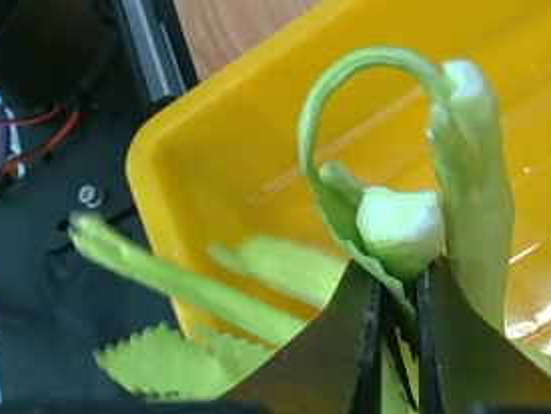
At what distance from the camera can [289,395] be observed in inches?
3.35

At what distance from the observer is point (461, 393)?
8.2cm

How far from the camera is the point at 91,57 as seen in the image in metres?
0.39

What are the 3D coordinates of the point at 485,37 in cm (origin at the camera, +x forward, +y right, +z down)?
(30.4, 8.5, -6.9)

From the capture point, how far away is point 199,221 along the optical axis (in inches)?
11.62

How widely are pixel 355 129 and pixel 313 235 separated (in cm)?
4.8

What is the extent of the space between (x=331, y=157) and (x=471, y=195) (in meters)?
0.20

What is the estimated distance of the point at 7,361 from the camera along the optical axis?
370mm

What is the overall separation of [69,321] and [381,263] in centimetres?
26.2

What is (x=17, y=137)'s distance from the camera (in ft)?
1.39

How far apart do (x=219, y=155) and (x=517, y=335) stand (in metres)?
0.13

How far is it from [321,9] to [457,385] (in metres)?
0.22

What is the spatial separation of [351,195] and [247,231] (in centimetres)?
18.7

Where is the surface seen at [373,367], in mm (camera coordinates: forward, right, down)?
(94, 12, 19)

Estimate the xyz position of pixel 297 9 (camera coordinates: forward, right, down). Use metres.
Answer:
(0.369, 0.011, -0.094)

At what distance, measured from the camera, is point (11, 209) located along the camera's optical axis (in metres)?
0.40

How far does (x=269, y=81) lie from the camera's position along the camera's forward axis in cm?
29.3

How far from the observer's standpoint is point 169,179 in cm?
29.8
